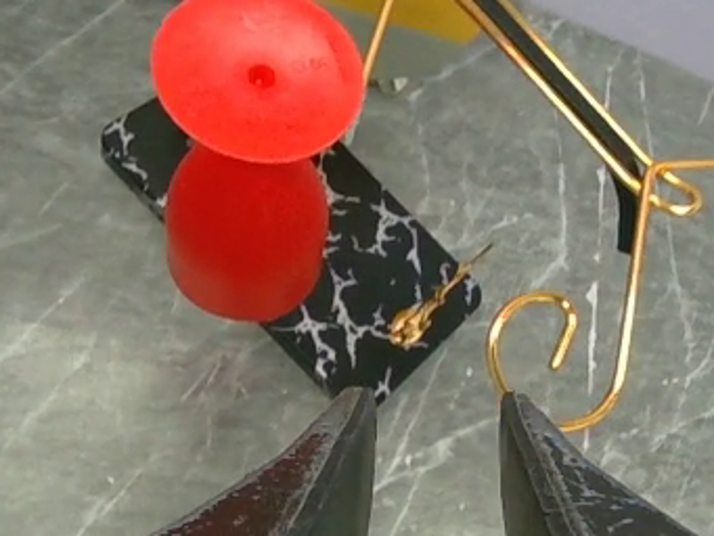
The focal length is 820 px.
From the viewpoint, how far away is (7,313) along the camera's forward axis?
52.5 cm

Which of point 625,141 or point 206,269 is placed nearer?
point 625,141

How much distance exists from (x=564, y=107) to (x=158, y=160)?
0.317 m

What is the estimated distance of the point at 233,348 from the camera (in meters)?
0.554

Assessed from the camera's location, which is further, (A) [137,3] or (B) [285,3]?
(A) [137,3]

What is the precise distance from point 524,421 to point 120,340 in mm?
453

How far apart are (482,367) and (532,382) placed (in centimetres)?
4.2

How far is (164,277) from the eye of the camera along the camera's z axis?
22.13 inches

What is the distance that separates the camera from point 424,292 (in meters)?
0.589

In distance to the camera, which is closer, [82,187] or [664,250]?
[82,187]

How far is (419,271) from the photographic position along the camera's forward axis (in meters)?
0.595

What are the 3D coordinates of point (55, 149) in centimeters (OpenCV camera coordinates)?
(-20.1, -7.9, 57.8)

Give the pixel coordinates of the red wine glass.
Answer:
(246, 225)

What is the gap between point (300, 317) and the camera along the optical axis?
0.555 meters

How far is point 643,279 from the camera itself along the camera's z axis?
26.62 inches

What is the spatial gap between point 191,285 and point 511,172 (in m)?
0.349

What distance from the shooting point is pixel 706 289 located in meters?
0.692

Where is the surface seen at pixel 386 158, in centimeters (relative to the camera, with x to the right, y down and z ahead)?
(2.4, -8.6, 65.2)
